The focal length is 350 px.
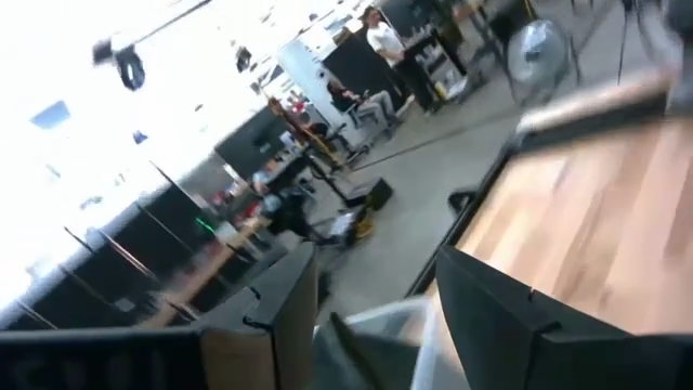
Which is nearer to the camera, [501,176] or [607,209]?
[607,209]

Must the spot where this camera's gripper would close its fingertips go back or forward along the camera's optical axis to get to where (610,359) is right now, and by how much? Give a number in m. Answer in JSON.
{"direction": "back", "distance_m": 0.064}

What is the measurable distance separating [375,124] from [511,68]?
2.257 meters

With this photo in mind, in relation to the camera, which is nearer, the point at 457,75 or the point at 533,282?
the point at 533,282

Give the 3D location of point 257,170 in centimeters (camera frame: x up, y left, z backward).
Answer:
(24.8, 83.2, -316.2)

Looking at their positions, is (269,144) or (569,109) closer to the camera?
(569,109)

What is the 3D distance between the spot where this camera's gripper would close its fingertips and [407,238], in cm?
272.5

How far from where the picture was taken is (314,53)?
483.7 centimetres

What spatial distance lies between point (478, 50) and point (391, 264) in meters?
3.474

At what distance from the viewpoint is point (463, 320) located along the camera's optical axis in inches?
3.40

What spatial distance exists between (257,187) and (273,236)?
464 mm

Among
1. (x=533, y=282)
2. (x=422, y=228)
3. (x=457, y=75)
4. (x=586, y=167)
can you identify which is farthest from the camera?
(x=457, y=75)

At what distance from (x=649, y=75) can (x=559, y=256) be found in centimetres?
43.8

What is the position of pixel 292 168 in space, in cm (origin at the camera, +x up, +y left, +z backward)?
(27.6, 52.8, -327.3)

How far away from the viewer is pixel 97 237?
312.1cm

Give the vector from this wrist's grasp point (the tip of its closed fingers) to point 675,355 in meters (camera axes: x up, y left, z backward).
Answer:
(0.002, -0.025, 0.072)

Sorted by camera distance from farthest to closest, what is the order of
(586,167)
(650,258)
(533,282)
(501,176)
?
(501,176) > (586,167) > (533,282) > (650,258)

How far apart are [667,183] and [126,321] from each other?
3.616m

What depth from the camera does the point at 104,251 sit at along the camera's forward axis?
311.4 centimetres

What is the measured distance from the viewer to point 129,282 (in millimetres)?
3101

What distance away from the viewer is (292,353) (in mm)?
76

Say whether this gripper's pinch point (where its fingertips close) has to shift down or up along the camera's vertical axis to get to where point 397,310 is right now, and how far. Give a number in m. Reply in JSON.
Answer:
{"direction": "down", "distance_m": 0.098}

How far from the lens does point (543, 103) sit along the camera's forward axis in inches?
113.19

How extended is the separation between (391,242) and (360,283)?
1.444 feet

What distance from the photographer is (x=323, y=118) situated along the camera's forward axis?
4989 millimetres

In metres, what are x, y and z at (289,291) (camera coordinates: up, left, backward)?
(-0.020, 0.013, -0.073)

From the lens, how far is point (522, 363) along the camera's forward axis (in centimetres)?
6.4
